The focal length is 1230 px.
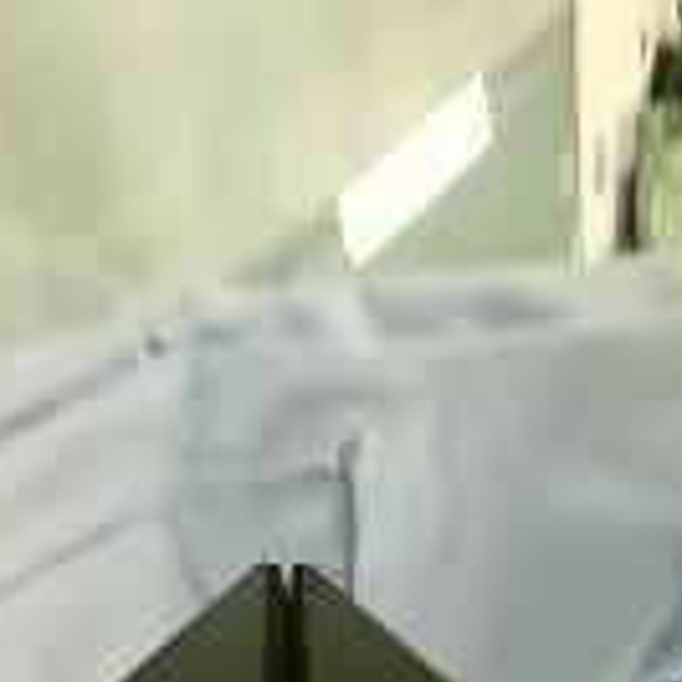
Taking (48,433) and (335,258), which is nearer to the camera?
(48,433)

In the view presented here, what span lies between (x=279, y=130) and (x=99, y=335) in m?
0.104

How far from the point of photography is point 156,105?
339 mm

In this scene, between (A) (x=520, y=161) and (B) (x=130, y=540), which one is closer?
(B) (x=130, y=540)

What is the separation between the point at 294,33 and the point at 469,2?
0.470 ft

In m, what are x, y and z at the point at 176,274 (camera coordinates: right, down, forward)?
(-0.048, -0.019, 0.360)

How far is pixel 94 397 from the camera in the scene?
33.2cm

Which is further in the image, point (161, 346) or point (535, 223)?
point (535, 223)

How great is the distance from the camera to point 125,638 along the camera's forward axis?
0.352m

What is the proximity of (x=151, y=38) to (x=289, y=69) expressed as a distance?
75mm

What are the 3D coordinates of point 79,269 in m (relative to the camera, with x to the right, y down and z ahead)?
(-0.068, -0.019, 0.322)

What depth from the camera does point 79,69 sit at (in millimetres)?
308

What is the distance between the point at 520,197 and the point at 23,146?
34.7 centimetres

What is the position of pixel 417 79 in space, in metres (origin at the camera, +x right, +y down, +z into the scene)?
(0.029, -0.101, 0.483)

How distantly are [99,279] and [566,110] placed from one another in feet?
1.248

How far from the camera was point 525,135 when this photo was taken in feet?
1.964

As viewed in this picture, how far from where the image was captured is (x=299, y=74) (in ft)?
1.327

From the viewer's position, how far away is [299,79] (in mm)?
405

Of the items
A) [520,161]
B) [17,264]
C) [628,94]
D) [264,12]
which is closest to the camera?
[17,264]

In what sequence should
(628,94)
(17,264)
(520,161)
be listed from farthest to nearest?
1. (628,94)
2. (520,161)
3. (17,264)

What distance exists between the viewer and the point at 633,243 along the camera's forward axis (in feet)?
2.599

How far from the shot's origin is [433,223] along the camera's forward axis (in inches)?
20.28

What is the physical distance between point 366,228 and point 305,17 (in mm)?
89
